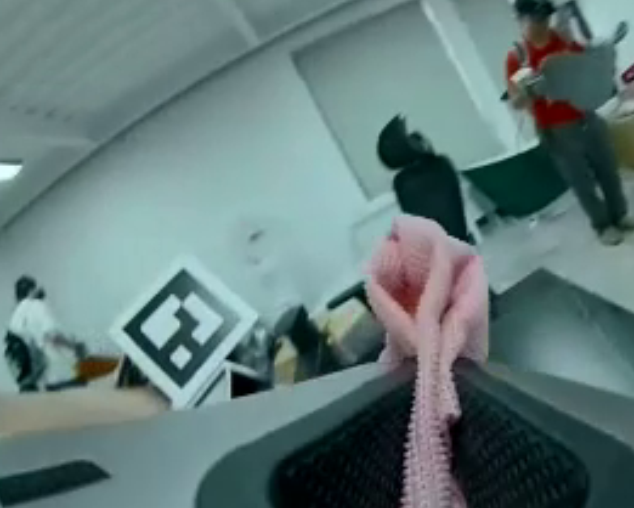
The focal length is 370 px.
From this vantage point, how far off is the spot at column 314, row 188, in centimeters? I'd estimate 356.6 cm.
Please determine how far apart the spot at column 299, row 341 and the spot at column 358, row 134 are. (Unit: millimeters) Best guess: 3244 mm.
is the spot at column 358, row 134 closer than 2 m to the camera No.
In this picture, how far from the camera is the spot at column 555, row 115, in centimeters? 159.5 cm or so.
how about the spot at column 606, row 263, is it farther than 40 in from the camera Yes.
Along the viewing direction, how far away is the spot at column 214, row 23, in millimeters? That's 2894 mm.
